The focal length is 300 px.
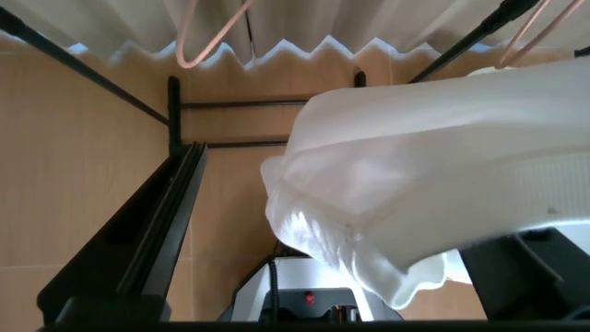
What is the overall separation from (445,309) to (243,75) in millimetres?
1243

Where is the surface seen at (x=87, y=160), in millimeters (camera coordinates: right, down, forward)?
(-791, -12, 1168)

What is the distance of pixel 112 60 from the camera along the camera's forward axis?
1.214 metres

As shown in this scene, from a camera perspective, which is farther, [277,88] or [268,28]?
[277,88]

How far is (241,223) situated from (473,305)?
3.248 ft

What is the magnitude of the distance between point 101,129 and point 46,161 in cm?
23.6

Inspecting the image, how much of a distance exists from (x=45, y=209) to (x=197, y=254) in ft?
1.949

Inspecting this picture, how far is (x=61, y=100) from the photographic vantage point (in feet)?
3.914

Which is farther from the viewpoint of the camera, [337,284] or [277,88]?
[277,88]

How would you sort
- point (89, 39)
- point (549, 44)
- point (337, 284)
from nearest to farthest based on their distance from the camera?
point (337, 284) < point (89, 39) < point (549, 44)

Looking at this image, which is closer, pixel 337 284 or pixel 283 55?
pixel 337 284

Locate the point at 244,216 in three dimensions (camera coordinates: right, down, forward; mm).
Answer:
(-183, 201, 1178)

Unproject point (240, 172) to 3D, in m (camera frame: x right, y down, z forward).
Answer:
(-0.204, 0.034, 1.196)

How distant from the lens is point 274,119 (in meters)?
1.225

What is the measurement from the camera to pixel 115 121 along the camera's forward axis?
1194 mm

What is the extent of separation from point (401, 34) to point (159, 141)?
101.1 cm

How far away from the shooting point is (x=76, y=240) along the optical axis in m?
1.130

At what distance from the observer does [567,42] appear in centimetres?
125.6

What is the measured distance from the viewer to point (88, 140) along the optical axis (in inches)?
46.41

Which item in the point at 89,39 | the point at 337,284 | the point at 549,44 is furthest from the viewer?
the point at 549,44

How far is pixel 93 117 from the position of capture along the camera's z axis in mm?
1191

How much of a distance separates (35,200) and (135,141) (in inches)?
16.77

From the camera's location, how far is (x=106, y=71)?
47.76 inches
